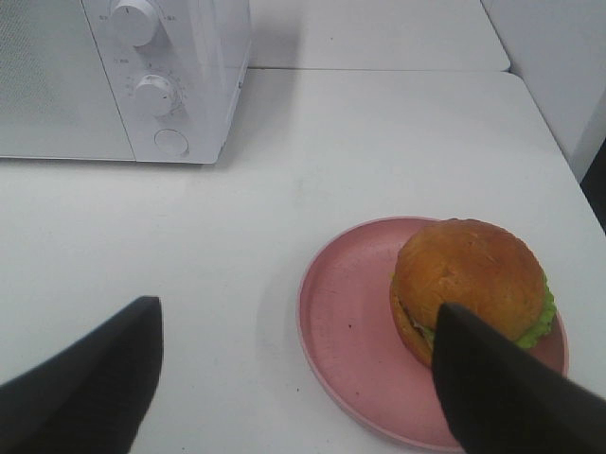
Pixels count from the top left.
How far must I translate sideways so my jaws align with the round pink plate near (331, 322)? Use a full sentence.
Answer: Seen from the wrist camera, the round pink plate is offset from the fingertips by 1.2 inches to the right.
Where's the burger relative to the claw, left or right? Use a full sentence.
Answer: To bring the tool in line with the burger, nudge it right.
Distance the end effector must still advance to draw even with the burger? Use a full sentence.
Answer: Measured along the approach axis, the fingertips are short of the burger by 7.1 inches.
